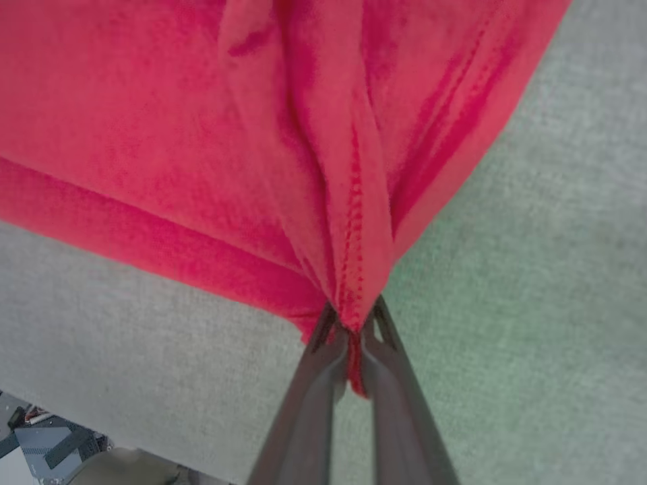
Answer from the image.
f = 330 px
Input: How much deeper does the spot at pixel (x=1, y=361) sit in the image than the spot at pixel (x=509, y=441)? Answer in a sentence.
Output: Compared with the spot at pixel (x=509, y=441), the spot at pixel (x=1, y=361) is farther from the lens by 5.1 centimeters.
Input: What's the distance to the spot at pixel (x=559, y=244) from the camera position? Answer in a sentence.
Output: The estimated depth of the spot at pixel (x=559, y=244) from the camera is 9.2 centimeters.
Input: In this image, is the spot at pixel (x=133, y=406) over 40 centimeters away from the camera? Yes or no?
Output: no
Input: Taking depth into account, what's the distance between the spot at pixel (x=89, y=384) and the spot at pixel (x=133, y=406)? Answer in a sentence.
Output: The spot at pixel (x=133, y=406) lies at a distance from the spot at pixel (x=89, y=384) of about 2.3 centimeters.
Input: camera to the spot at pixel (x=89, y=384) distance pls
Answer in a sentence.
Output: The picture puts the spot at pixel (x=89, y=384) at a depth of 15.4 centimeters.
